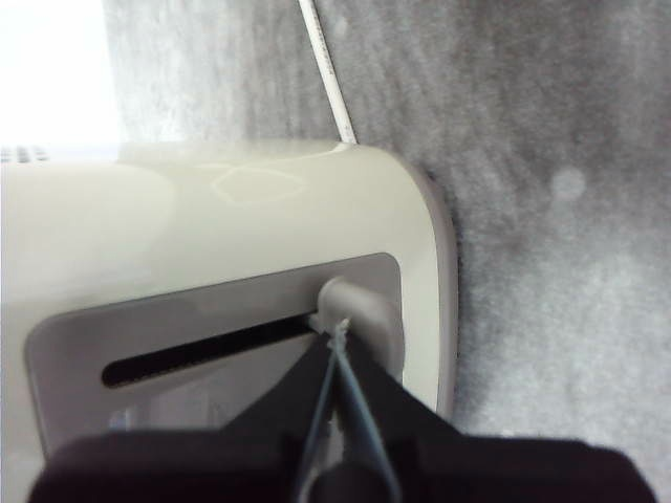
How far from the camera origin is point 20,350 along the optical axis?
10.3 centimetres

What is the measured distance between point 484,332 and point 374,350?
0.077 m

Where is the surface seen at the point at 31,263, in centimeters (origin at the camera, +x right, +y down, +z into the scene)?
(-7.1, 0.3, 10.8)

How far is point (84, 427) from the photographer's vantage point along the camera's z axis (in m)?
0.112

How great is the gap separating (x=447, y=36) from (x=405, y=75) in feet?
0.087

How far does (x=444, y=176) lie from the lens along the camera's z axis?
197 mm

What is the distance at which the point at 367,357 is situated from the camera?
0.111m

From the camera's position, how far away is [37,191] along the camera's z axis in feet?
0.391

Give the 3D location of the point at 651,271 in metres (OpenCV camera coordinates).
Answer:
(0.089, 0.006, 0.138)

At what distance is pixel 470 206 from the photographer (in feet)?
0.618

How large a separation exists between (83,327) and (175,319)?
2.1cm

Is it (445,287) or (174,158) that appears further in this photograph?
(445,287)

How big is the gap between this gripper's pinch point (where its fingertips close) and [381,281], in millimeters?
32

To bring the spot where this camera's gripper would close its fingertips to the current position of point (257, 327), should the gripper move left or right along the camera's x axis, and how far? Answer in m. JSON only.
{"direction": "left", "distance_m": 0.027}

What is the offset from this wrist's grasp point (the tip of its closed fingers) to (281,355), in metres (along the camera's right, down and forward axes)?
(-0.018, 0.005, 0.006)

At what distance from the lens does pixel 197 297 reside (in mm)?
124

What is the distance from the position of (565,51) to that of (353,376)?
121 millimetres

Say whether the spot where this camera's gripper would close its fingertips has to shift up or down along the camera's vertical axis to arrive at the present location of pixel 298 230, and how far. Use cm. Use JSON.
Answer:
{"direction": "up", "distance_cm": 3.2}

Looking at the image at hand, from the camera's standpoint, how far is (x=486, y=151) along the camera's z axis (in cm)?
17.8

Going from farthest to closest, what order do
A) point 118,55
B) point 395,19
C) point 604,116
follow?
point 118,55 → point 395,19 → point 604,116

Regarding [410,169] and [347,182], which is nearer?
[347,182]

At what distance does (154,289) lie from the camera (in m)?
0.120

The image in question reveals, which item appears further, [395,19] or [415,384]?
[395,19]

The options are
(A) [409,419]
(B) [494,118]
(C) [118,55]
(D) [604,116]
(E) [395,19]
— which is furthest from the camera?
(C) [118,55]

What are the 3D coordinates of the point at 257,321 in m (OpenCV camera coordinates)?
(-0.024, 0.020, 0.133)

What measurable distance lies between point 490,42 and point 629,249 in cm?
8.6

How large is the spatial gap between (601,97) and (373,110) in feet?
0.354
